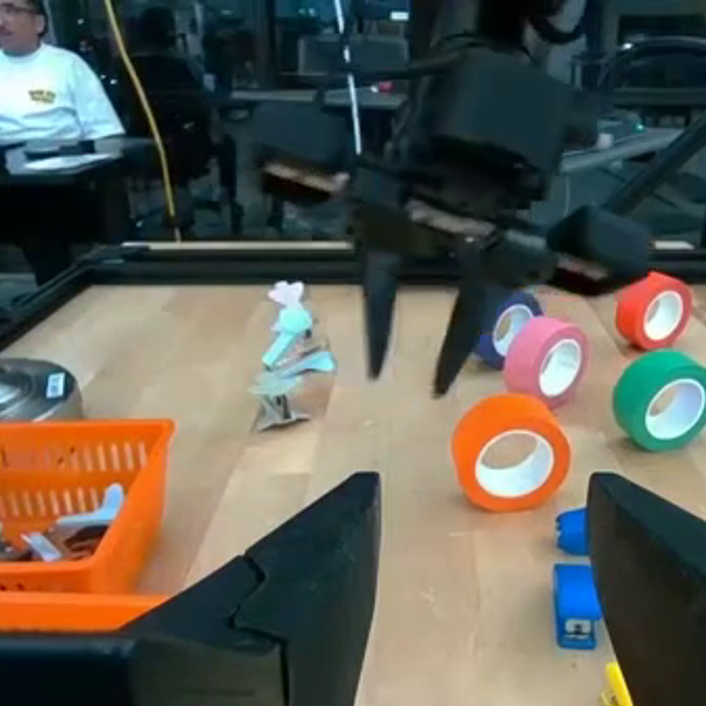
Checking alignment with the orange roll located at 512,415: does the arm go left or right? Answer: Looks like right.
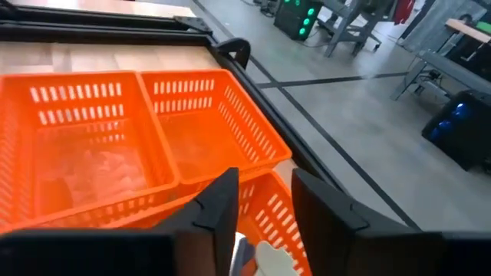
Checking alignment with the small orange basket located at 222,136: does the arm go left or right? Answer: Looks like left.
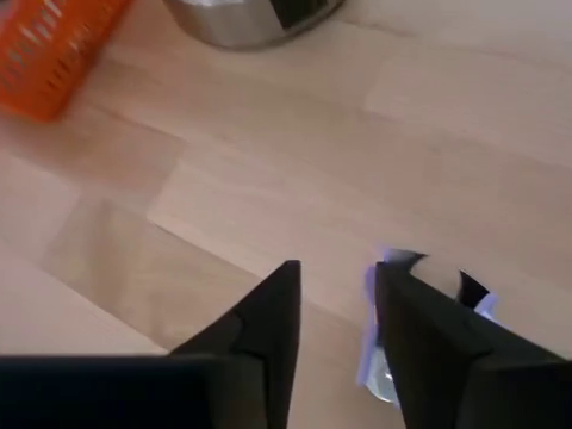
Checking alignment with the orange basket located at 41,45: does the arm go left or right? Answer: Looks like left.
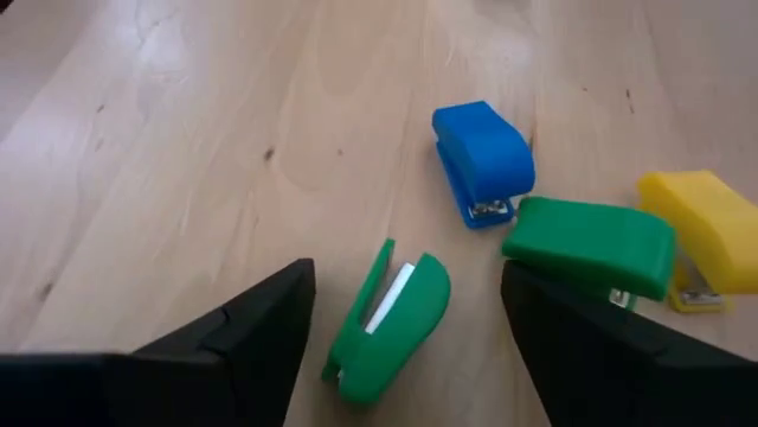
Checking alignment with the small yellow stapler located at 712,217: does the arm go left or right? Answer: Looks like right.
